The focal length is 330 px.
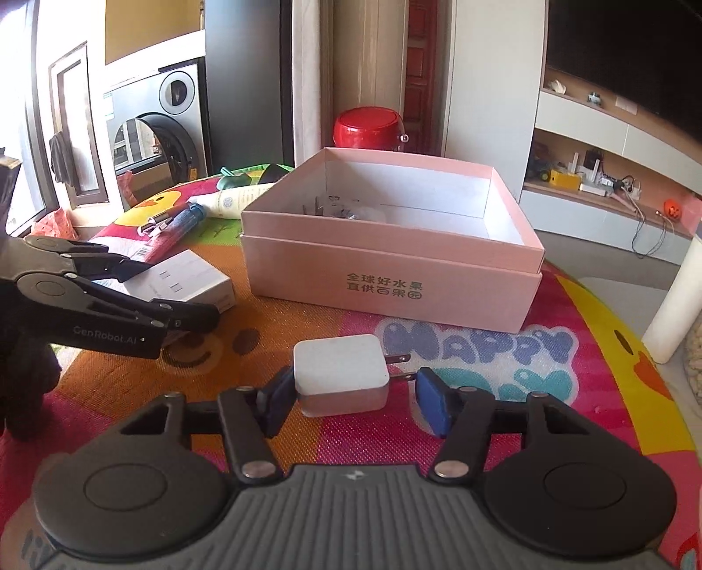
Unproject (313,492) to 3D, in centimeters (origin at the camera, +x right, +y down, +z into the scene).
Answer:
(-0.7, 3.5, 5.0)

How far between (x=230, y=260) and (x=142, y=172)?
4.121 ft

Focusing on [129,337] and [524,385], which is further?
[524,385]

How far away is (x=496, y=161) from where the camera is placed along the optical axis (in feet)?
4.527

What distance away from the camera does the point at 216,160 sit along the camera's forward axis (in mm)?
1141

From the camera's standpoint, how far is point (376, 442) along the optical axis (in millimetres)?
150

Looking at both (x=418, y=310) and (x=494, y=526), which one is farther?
(x=418, y=310)

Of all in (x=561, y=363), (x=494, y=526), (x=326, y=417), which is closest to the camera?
(x=494, y=526)

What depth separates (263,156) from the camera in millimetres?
1111

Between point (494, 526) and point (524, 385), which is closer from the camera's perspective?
point (494, 526)

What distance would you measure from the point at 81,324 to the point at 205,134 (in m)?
1.238

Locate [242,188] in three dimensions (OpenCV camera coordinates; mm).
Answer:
(-123, -117, 329)

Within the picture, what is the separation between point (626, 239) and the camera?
143.1 centimetres

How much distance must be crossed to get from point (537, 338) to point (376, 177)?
0.786ft

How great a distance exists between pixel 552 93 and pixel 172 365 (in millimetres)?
1713

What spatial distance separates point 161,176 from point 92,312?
1.285 meters

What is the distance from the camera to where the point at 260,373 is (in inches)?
7.12

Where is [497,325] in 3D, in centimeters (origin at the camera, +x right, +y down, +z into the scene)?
(9.4, 1.9, 20.3)

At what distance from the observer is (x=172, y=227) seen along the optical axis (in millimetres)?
292

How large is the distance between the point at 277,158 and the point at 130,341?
1127 mm

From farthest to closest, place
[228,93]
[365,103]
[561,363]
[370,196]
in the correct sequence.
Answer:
[365,103], [228,93], [370,196], [561,363]

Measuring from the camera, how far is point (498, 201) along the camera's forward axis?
29.1 centimetres

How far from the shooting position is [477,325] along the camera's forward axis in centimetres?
20.7
